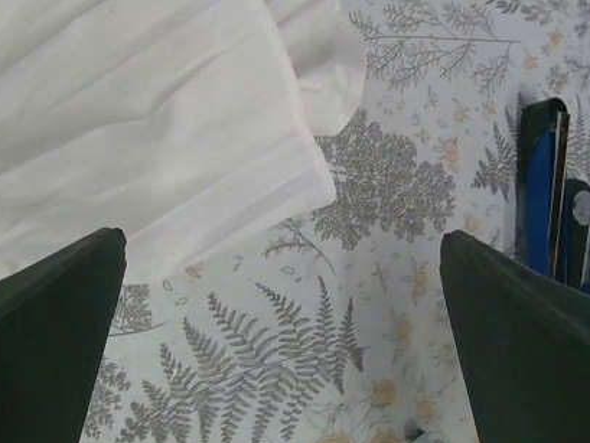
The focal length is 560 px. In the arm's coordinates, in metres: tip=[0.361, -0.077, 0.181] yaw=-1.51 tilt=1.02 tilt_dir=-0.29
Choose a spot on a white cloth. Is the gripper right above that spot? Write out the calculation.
White cloth: at (61, 59)
Where the gripper would land: (145, 219)
Error right in the image ≈ -0.040 m
Error up in the image ≈ 0.074 m
Image right, in the arm's axes = (cos(yaw), sin(yaw)) = (cos(-1.51), sin(-1.51)) = (0.061, -0.998)
Image up, in the arm's axes = (-sin(yaw), cos(yaw)) = (0.998, 0.061)
Move = error right × image right + error up × image up = -0.040 × (0.061, -0.998) + 0.074 × (0.998, 0.061) = (0.071, 0.044) m
New position = tip + move = (0.361, -0.077) + (0.071, 0.044) = (0.432, -0.033) m
Distance to move = √(0.071² + 0.044²) = 0.084 m
Lined up (within 0.02 m)? 0.084 ≥ 0.02, so no
